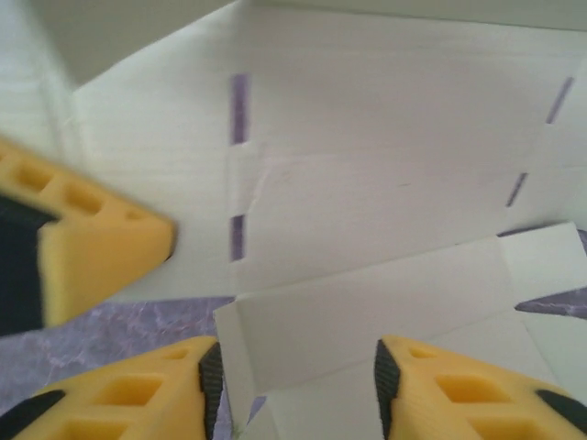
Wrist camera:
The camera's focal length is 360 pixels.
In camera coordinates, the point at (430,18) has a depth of 4.1 inches.
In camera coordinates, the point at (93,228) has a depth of 3.5 inches.
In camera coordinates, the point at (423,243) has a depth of 6.2 inches.
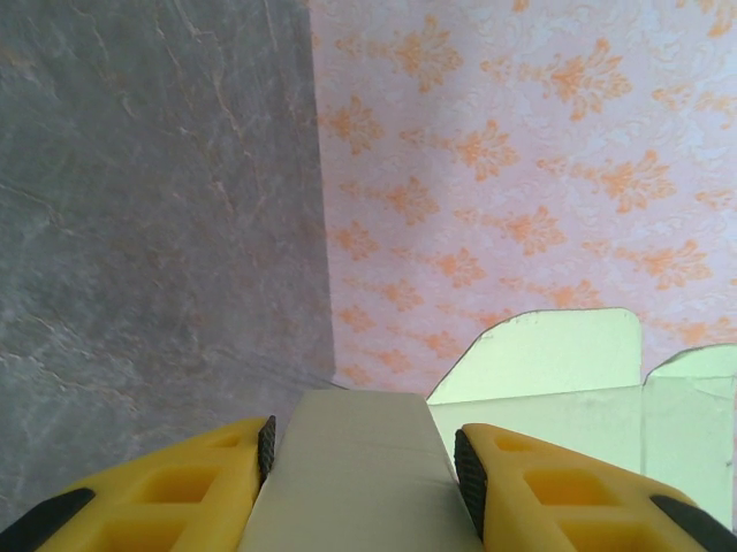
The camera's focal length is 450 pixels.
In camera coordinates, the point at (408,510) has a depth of 2.9 inches.
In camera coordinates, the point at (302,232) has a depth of 18.6 inches.
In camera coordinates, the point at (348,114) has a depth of 16.6 inches.
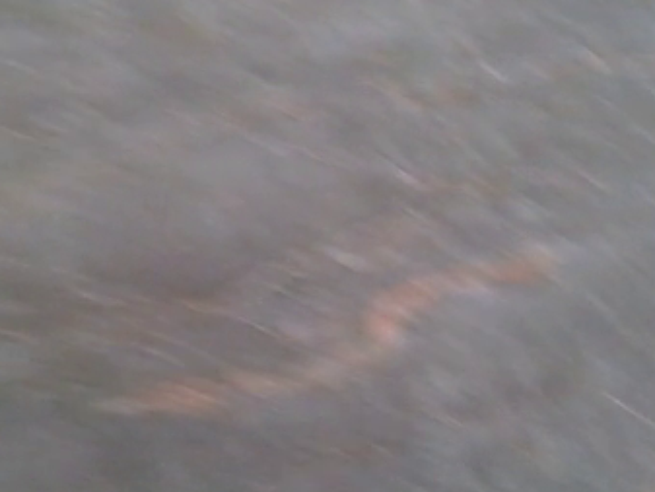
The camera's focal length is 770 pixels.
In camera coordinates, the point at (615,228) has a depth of 12.8 inches.
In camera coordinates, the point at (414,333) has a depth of 10.7 inches.
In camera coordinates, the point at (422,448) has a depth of 9.8 inches.
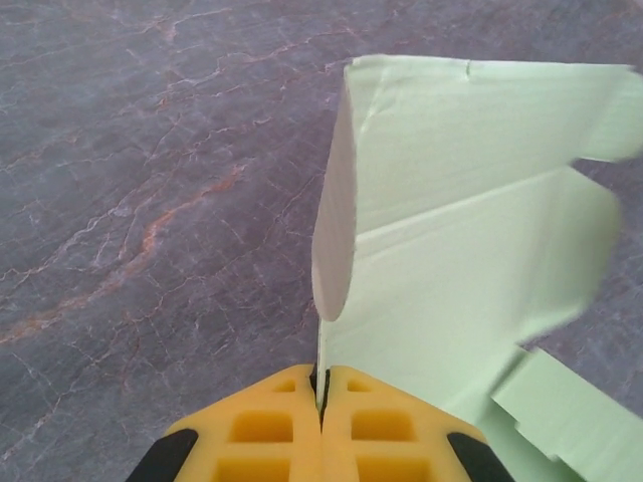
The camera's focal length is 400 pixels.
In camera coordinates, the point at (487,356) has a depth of 8.1 inches.
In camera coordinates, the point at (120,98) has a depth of 11.5 inches.
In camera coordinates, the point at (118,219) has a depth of 9.7 inches.
